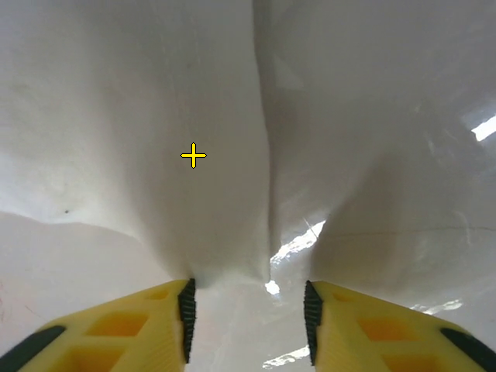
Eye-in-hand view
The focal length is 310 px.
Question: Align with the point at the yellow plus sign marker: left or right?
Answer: left

